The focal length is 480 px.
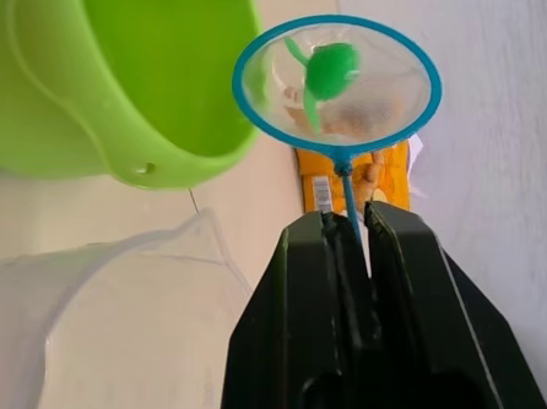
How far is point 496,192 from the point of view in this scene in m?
0.676

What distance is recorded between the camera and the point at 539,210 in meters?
0.662

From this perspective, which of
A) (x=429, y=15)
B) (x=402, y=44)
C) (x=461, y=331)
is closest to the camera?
(x=461, y=331)

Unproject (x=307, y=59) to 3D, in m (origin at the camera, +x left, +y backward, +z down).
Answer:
(-0.013, -0.179, -0.054)

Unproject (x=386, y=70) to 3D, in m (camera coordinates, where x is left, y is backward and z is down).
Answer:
(-0.043, -0.177, -0.050)

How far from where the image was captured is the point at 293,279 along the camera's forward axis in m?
0.068

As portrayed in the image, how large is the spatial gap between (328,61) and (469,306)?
133mm

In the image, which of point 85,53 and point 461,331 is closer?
point 461,331

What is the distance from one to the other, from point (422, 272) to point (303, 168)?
40.9 centimetres

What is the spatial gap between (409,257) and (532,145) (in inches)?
26.02

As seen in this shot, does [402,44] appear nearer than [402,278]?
No

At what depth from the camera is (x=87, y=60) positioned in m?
0.140

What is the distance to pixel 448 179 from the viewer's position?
696mm

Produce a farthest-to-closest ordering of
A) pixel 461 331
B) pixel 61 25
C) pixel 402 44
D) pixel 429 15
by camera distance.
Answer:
pixel 429 15
pixel 402 44
pixel 61 25
pixel 461 331

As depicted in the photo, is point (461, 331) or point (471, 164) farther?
point (471, 164)

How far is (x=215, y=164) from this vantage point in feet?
0.581

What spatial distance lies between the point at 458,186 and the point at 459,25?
0.750 ft

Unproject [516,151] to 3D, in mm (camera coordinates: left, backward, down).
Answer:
(-339, -642, -74)

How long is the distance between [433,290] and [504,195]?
68.7 centimetres

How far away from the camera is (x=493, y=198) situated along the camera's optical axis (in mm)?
682

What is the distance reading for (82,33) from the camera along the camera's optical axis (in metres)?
0.136

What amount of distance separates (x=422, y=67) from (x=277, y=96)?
0.186 feet

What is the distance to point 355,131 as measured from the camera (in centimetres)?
16.2
